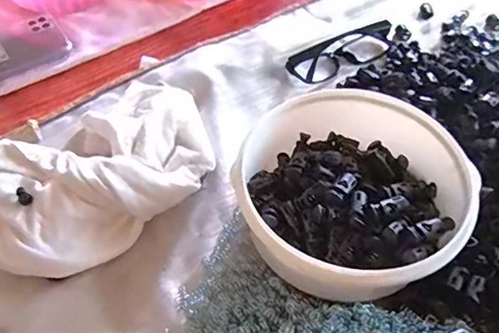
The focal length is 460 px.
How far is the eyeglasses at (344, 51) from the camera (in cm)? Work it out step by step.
Endpoints: (286, 69), (391, 26)
Physical span ≈ 12.6 cm
Span in pixels = sqrt((391 - 286)^2 + (69 - 26)^2) = 113 px
Depth = focal length * physical span / span in pixels = 460 * 12.6 / 113 = 51.3 cm
